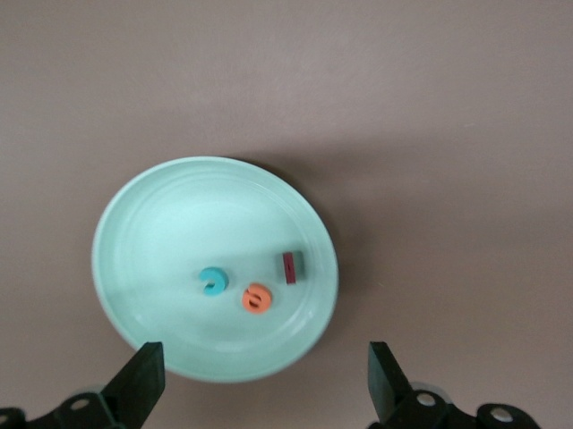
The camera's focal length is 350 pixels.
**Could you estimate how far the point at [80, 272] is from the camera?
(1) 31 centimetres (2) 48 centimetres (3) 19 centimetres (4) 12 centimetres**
1

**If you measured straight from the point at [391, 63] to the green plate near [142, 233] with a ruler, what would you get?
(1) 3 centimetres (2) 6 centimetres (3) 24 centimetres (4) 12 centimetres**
3

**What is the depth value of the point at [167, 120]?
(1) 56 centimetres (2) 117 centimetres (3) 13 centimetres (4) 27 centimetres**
4

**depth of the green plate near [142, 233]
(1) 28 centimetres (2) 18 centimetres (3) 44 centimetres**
1

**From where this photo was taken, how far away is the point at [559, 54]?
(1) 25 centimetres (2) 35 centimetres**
1

